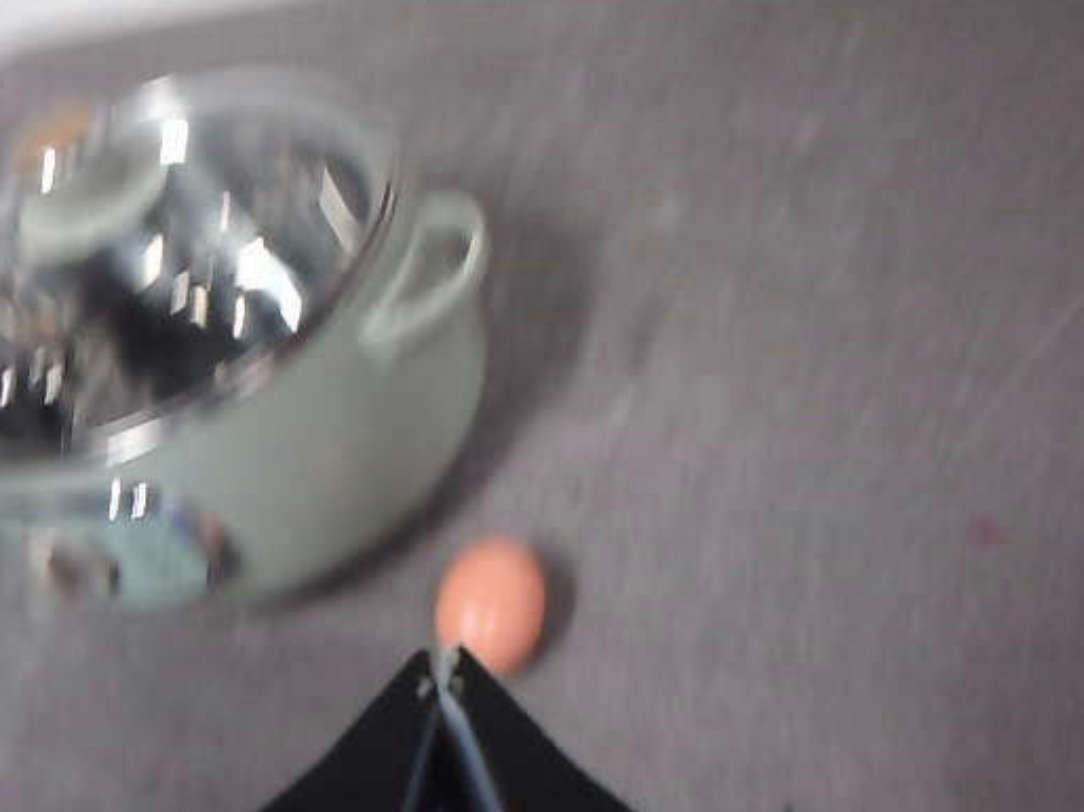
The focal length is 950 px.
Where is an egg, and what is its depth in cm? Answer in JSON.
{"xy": [494, 593], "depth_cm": 37.2}
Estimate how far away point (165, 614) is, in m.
0.466
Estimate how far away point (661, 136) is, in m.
0.546
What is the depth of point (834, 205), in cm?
47.1
